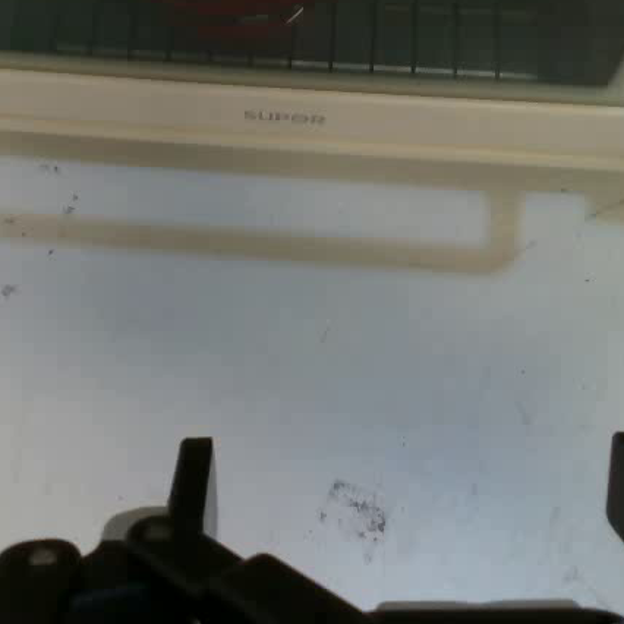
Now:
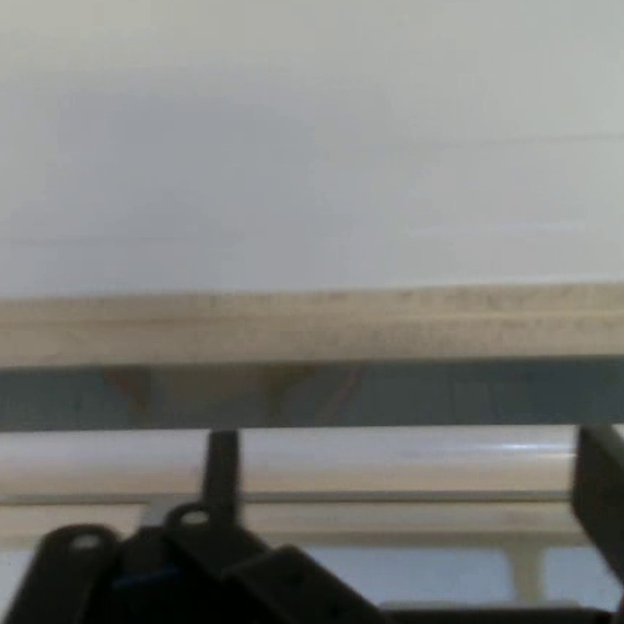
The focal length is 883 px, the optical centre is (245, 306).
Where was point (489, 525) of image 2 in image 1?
[475, 134]
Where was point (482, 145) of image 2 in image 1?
out of view
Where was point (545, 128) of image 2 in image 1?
out of view
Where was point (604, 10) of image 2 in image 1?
out of view
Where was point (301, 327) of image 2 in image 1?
out of view
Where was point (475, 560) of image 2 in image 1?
[454, 197]
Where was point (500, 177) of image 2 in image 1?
out of view
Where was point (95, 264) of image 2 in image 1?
out of view
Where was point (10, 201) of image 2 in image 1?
out of view
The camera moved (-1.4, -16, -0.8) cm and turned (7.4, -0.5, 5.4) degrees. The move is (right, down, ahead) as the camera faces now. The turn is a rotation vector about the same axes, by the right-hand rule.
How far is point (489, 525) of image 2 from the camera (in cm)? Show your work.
Same point in image 1: (475, 134)
Lens distortion: small
Without the rotation = (475, 134) rotated by (-7.4, 0.5, -5.4) degrees = (467, 229)
Parallax in y = 229 - 525 = -296 px
Pixels from centre = 229 - 306 = -77 px
Depth = (focal length * move down - pixels from centre * move ahead) / parallax = (883 * (-16) - (-77) * (-0.8)) / (-296) = (-14128 - 61.6) / (-296) = -14189.6 / (-296) = 47.9 cm
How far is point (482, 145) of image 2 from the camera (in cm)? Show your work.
Same point in image 1: out of view, so can't triangulate
Depth: about 30.8 cm
